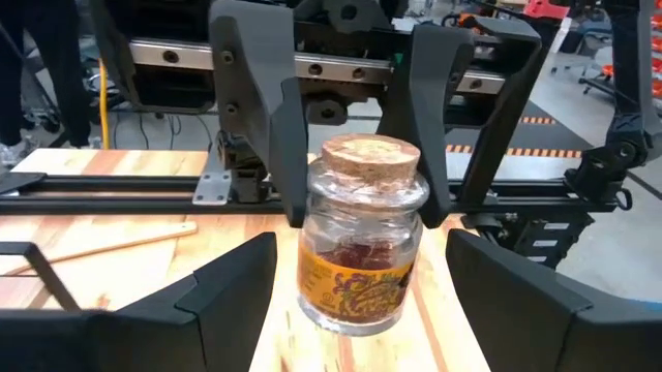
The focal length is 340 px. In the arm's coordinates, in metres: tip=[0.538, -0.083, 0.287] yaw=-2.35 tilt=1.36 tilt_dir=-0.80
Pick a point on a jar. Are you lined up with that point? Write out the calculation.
Jar: at (360, 253)
Going straight down, the gripper lands at: (364, 247)
Offset right in the picture ≈ -0.003 m
Offset up in the picture ≈ -0.010 m
Picture right, in the arm's axes = (cos(yaw), sin(yaw)) = (cos(-2.35), sin(-2.35)) = (-0.703, -0.711)
Picture up, in the arm's axes = (-sin(yaw), cos(yaw)) = (0.711, -0.703)
Move = offset right · picture right + offset up · picture up = -0.003 · (-0.703, -0.711) + (-0.010) · (0.711, -0.703) = (-0.005, 0.009) m
Target = tip + move = (0.538, -0.083) + (-0.005, 0.009) = (0.533, -0.074) m
Length of the move = √((-0.005)² + 0.009²) = 0.010 m
Lined up (within 0.02 m)? 0.010 < 0.02, so yes
